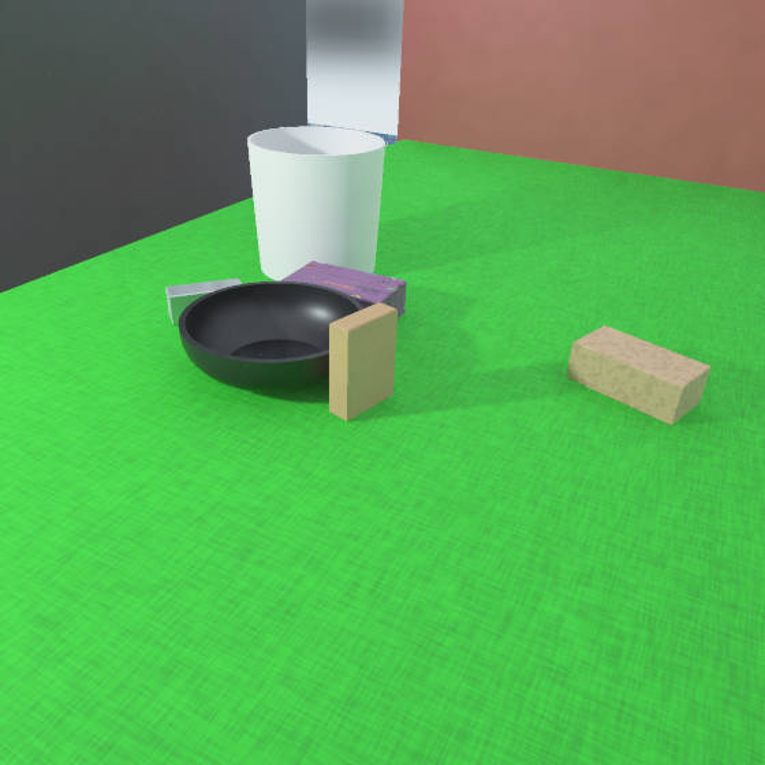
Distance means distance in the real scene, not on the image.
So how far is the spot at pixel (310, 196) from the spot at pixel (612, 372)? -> approximately 0.258 m
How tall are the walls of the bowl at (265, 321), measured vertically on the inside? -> approximately 0.033 m
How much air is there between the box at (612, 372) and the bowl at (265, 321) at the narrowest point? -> approximately 0.131 m
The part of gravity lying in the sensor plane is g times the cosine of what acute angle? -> approximately 31 deg
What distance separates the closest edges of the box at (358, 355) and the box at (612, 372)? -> approximately 0.118 m
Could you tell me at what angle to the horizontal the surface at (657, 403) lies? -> approximately 90 deg
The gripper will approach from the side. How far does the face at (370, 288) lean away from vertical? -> approximately 90 deg
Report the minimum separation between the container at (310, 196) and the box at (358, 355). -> approximately 0.158 m
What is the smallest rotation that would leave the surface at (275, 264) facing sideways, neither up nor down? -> approximately 3 deg
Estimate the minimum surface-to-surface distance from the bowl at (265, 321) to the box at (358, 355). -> approximately 0.006 m
